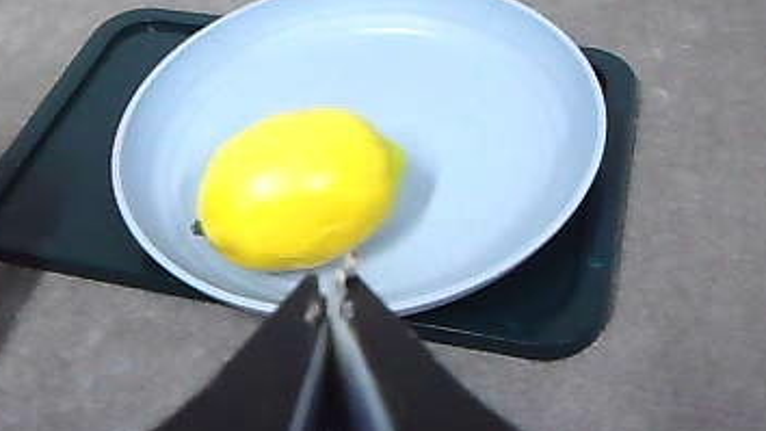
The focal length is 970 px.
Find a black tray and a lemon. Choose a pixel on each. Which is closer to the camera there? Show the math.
Black tray: at (42, 211), depth ~ 41.7 cm
Lemon: at (301, 185), depth ~ 33.7 cm
Comparison: 33.7 < 41.7
Answer: lemon
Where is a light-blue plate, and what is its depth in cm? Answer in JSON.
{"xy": [490, 98], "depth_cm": 41.9}
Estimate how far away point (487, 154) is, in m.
0.398
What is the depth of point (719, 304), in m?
0.346
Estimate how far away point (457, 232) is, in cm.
37.2
